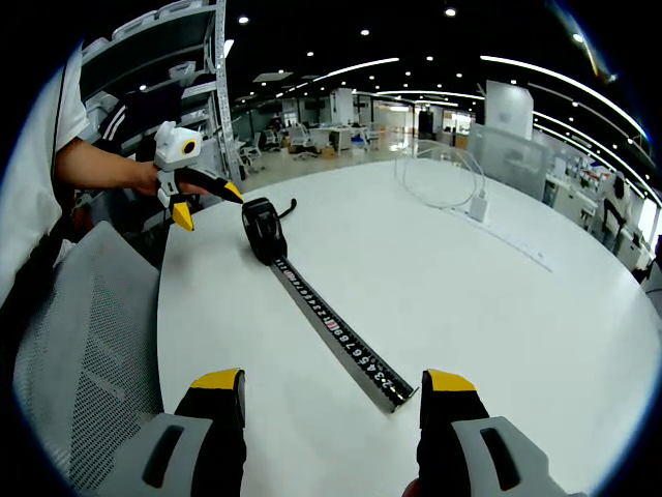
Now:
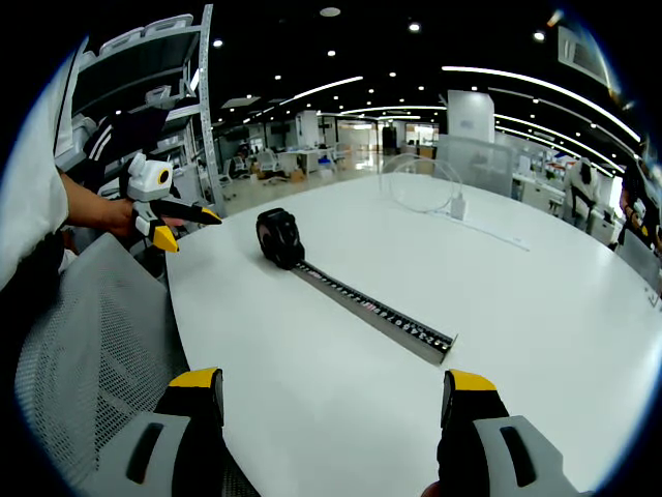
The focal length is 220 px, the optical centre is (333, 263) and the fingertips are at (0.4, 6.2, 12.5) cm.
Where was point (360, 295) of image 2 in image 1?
[327, 309]
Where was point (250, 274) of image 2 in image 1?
[231, 266]
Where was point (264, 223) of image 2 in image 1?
[246, 213]
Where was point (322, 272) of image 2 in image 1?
[298, 273]
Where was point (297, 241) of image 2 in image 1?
[279, 235]
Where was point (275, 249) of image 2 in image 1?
[255, 241]
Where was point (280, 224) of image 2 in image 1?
[260, 216]
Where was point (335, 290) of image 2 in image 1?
[303, 298]
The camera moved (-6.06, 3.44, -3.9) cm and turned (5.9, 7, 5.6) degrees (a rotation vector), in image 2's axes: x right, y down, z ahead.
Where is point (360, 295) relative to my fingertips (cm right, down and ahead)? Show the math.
In image 1: (327, 309)
Lens distortion: small
Corrected for the turn = (327, 309) rotated by (-5.9, -7, -5.6) degrees = (305, 336)
Disparity in x = 305 - 360 = -55 px
Pixels from centre = 305 - 333 = -28 px
Depth = (focal length · move right - pixels from centre · move ahead) / disparity = (220 · (-6.06) - (-28) · (-3.9)) / (-55) = (-1333.2 - 109.2) / (-55) = -1442.4 / (-55) = 26.2 cm
Right of the camera = (x - centre x) · depth / focal length = (360 - 333) · 26.2 / 220 = 3.2 cm
Down from the camera = (y - centre y) · depth / focal length = (295 - 263) · 26.2 / 220 = 3.8 cm
From the fingertips = (right, down, depth) - fingertips = (3.2, 3.8, 26.2) - (0.4, 6.2, 12.5) = (2.8, -2.4, 13.7) cm
If I closed now, would that point be between the fingertips? no
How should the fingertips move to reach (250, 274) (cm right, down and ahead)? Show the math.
In image 1: (231, 266)
Lens distortion: too large to triangulate
Estimated depth ≈ 32.7 cm
Right of the camera ≈ -13.0 cm
Down from the camera ≈ 1.8 cm
From the fingertips = (right, down, depth) - fingertips = (-13.0, 1.8, 32.7) - (0.4, 6.2, 12.5) = (-13.4, -4.4, 20.2) cm
If I closed now, would that point be between the fingertips? no
